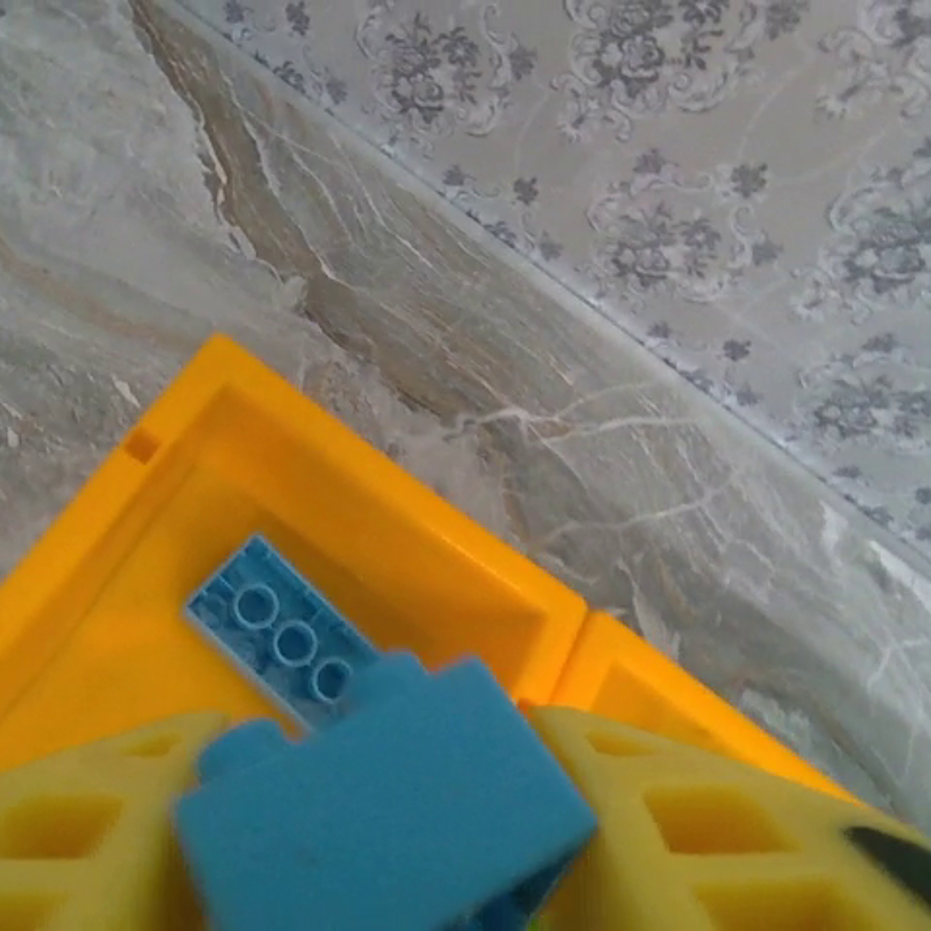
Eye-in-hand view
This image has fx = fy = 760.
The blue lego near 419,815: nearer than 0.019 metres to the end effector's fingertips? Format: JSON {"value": false}
